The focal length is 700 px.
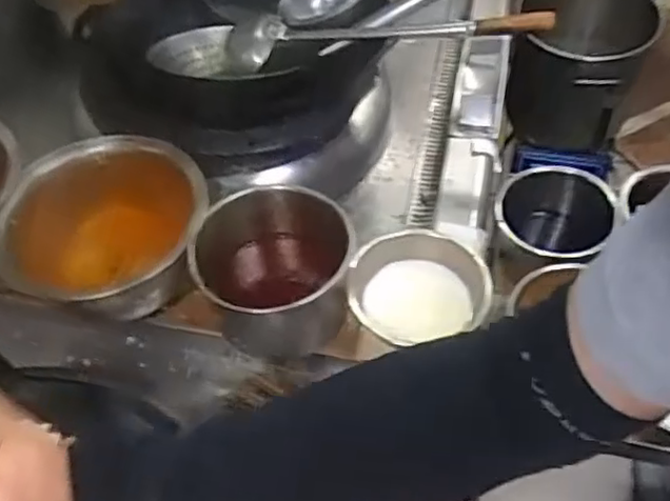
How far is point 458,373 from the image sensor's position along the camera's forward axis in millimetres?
427

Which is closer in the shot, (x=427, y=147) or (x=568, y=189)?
(x=568, y=189)

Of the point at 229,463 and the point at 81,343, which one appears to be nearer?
the point at 229,463

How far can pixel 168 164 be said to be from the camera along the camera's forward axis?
92.5 centimetres

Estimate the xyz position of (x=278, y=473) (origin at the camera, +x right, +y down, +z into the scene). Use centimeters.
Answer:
(-3.3, 13.1, 41.1)

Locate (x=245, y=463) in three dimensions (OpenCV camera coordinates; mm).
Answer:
(-52, 125, 407)

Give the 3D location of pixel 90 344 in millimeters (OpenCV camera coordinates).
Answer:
(-357, 138, 1015)

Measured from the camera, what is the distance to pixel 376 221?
110.2 cm

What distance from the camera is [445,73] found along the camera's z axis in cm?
130.1

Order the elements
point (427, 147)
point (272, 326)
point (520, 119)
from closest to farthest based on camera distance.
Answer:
point (272, 326)
point (427, 147)
point (520, 119)

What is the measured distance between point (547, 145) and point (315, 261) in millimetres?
928

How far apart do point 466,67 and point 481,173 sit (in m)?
0.213

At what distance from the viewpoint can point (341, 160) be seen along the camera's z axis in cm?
110.2

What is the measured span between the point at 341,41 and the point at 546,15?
0.284 meters

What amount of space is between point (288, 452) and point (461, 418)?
0.349ft

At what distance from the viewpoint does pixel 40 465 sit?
13.59 inches

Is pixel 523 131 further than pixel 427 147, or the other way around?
pixel 523 131

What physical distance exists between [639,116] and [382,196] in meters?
1.290

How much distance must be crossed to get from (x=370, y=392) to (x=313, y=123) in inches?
25.93

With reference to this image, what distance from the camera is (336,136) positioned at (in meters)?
1.073

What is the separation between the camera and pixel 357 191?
1113mm

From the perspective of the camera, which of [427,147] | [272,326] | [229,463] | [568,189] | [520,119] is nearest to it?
[229,463]

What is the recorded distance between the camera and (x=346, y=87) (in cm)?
102.6
